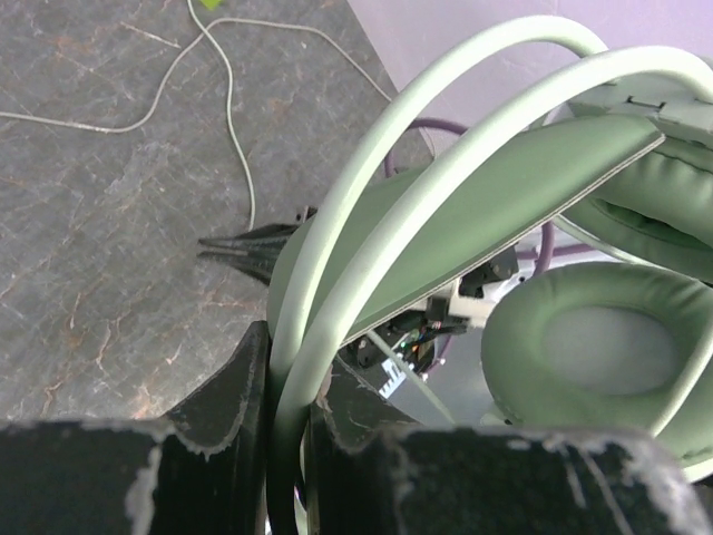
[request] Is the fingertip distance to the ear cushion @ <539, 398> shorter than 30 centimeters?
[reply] Yes
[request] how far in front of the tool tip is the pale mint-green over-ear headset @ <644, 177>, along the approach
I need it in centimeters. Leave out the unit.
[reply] 3.8
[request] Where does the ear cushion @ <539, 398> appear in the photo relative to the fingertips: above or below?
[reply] Below
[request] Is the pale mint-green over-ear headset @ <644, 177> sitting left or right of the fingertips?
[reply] right
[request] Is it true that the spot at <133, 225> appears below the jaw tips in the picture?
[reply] No
